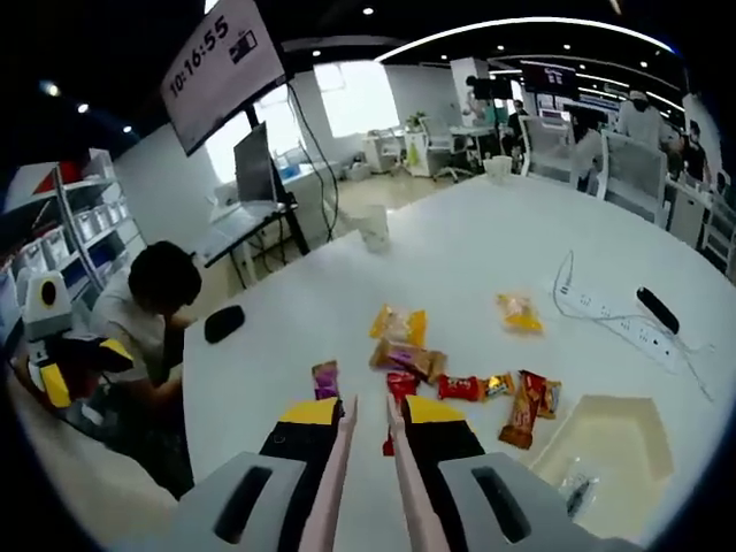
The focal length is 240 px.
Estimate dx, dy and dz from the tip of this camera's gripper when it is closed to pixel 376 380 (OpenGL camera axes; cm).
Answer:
(-0.6, -5.9, -15.0)

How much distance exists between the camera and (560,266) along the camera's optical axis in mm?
344

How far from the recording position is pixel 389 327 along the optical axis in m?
0.322

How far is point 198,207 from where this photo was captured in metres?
3.192

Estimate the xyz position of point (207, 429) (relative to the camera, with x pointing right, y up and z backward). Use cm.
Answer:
(-23.8, -20.9, -24.5)

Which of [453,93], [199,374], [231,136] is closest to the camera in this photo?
[199,374]

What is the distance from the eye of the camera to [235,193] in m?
2.100

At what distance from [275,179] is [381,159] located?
4017mm

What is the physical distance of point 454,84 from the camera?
4378mm

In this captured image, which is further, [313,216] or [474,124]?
[474,124]

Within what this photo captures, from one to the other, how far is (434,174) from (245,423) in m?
3.918

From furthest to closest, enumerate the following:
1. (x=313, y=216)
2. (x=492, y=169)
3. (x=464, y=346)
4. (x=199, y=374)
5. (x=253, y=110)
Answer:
1. (x=313, y=216)
2. (x=492, y=169)
3. (x=253, y=110)
4. (x=199, y=374)
5. (x=464, y=346)

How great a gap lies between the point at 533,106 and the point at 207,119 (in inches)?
249.21

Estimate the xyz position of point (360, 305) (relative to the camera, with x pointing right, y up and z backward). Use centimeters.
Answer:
(-1.9, -3.3, -39.2)

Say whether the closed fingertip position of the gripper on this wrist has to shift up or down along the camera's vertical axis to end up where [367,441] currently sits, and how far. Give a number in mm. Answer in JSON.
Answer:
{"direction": "down", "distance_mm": 108}

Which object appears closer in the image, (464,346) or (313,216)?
(464,346)

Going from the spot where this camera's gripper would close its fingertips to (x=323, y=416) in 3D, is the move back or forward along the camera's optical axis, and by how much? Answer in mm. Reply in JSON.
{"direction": "back", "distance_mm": 45}

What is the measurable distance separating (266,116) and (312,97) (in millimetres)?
982

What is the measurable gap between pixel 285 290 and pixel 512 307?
0.414 meters

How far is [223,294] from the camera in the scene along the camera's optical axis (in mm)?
2092

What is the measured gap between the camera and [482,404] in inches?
8.61

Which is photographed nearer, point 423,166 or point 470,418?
point 470,418

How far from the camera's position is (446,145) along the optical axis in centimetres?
300.8

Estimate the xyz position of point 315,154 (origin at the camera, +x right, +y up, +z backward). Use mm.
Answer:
(-1084, 2496, -4093)

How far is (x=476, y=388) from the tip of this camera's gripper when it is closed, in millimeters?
153

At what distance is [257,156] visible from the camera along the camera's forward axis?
1.845ft

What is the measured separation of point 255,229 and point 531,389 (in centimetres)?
64.4
